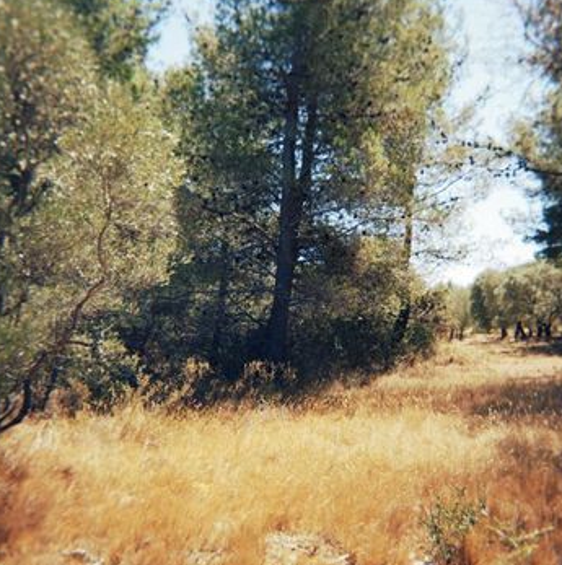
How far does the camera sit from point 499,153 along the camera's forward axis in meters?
4.99

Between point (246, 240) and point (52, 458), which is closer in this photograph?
point (52, 458)

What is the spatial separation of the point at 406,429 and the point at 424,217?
4.11 metres

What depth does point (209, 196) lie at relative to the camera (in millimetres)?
9101

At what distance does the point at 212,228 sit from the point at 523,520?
23.8 feet

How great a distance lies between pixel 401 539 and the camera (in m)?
4.00

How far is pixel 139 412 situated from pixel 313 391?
331 centimetres

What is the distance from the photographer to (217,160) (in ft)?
29.5

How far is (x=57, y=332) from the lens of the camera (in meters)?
5.27

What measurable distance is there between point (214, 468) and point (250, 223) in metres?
5.51

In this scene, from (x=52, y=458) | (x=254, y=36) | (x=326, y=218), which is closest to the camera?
(x=52, y=458)

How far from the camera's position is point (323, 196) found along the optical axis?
30.1 ft

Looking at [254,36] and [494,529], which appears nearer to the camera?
[494,529]

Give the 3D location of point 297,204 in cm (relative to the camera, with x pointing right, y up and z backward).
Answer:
(37, 157, -931)

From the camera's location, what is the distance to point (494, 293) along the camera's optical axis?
6.63m

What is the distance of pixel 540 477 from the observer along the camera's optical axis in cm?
414

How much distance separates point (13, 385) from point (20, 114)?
2681mm

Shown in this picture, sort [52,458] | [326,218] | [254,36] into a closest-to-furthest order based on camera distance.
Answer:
[52,458], [254,36], [326,218]

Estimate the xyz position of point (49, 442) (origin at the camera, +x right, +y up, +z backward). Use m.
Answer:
(-2.52, -1.77, -5.01)

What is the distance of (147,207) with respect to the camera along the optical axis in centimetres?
599

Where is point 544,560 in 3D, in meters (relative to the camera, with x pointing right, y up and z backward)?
(2.21, -2.33, -3.49)

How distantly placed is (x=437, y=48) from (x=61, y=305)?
21.2 ft

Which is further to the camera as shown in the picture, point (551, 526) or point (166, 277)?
point (166, 277)
